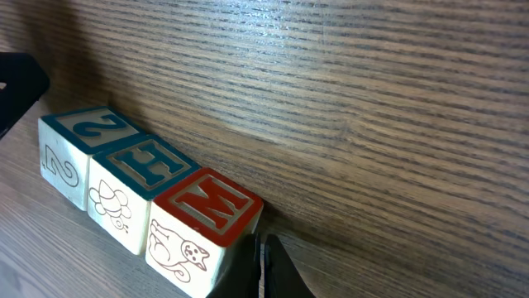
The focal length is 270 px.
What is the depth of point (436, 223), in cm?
7.8
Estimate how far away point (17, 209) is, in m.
0.225
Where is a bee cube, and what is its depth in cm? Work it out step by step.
Location: (136, 169)
Edges: (102, 226), (161, 139)
Apparent span = √((161 − 102)² + (226 − 139)²) = 105 px
Real span ≈ 4.1 cm
Depth = focal length × real span / apparent span = 270 × 4.1 / 105 = 10.5 cm
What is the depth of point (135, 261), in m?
0.163
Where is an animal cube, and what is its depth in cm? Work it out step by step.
Location: (207, 210)
Edges: (162, 274), (228, 180)
Apparent span = √((228 − 162)² + (274 − 180)²) = 115 px
Real span ≈ 4.1 cm
Depth = focal length × real span / apparent span = 270 × 4.1 / 115 = 9.6 cm
